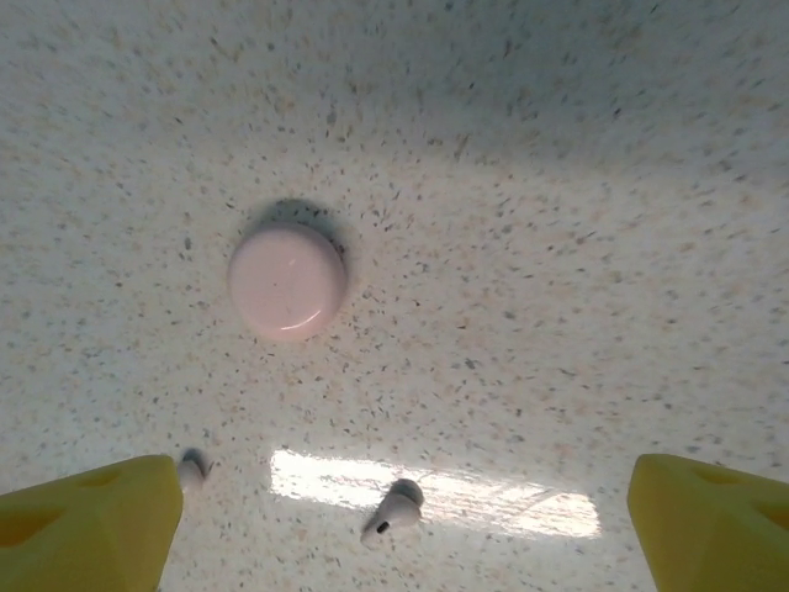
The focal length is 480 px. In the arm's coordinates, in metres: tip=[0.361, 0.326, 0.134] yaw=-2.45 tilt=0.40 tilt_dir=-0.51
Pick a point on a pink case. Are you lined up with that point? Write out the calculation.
Pink case: at (286, 280)
Spot straight below the gripper: (442, 358)
Gap right in the picture ~ -0.060 m
Gap up in the picture ~ 0.034 m
Picture right, in the arm's axes = (cos(yaw), sin(yaw)) = (cos(-2.45), sin(-2.45)) = (-0.770, -0.638)
Picture up, in the arm's axes = (-sin(yaw), cos(yaw)) = (0.638, -0.770)
Move = gap right * picture right + gap up * picture up = -0.060 * (-0.770, -0.638) + 0.034 * (0.638, -0.770) = (0.068, 0.012) m
Goal = tip + move = (0.361, 0.326) + (0.068, 0.012) = (0.429, 0.338) m
Length of the move = sqrt(0.068**2 + 0.012**2) = 0.069 m
Lined up (within 0.02 m)? 0.069 >= 0.02, so no
